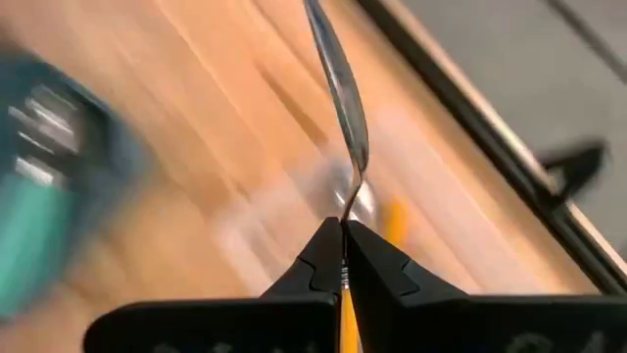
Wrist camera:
Work out how far the bowl at x=102, y=152 is from the camera's viewpoint. Report lengths in inches.
Answer: 12.4
The spot at x=431, y=277 and the spot at x=104, y=134: which of them is farther from the lens?
Answer: spot at x=104, y=134
dist the spot at x=406, y=245 to the bowl at x=102, y=152? Report lengths in inches.
Answer: 12.5
Measure the straight-line distance from the spot at x=263, y=152 to the spot at x=497, y=172. Report lengths in inches.
Answer: 9.7
Depth estimate for the spot at x=497, y=172, please. Report lengths in inches.
Answer: 13.1
Estimate how far from the lens the spot at x=122, y=194 is. Report lengths in inches.
Answer: 12.2
How far is the spot at x=431, y=277 away from the spot at x=104, y=134? Report lengths in inches.
Answer: 13.8
